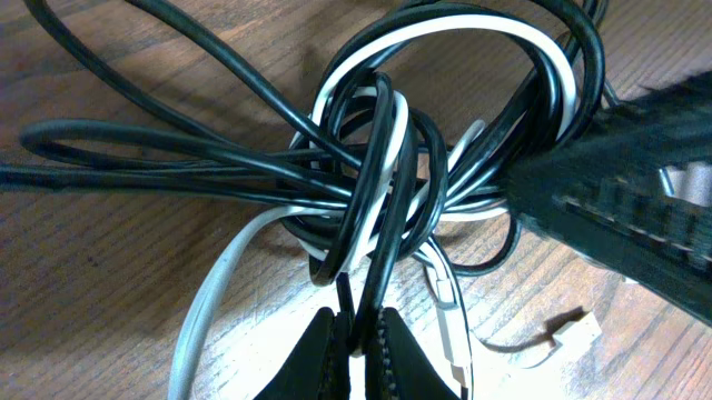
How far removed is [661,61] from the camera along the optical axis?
0.20 m

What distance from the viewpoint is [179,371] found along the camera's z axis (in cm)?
12.1

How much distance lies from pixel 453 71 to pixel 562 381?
0.16 metres

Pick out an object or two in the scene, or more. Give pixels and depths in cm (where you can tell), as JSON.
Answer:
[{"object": "white plug", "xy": [573, 331], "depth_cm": 18.0}, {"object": "black cable", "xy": [167, 145]}, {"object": "white cable", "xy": [446, 26]}]

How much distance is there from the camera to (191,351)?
0.12 meters

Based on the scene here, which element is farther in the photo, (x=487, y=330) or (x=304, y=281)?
(x=487, y=330)

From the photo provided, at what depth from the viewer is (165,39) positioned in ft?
0.40

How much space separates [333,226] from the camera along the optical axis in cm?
11.6

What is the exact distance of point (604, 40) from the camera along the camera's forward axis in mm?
188

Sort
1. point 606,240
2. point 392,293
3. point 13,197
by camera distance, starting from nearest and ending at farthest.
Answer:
point 606,240
point 13,197
point 392,293

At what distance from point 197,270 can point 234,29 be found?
0.09 metres

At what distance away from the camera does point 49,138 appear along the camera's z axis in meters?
0.11

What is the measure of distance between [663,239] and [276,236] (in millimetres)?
114

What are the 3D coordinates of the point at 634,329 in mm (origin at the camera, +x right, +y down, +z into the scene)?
(150, 70, 194)

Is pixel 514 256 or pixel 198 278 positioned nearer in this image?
pixel 198 278

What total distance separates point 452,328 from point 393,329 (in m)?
0.09

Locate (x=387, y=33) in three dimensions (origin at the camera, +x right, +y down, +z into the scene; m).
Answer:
(0.009, -0.050, 0.108)

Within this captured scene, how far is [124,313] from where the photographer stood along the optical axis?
0.12 m
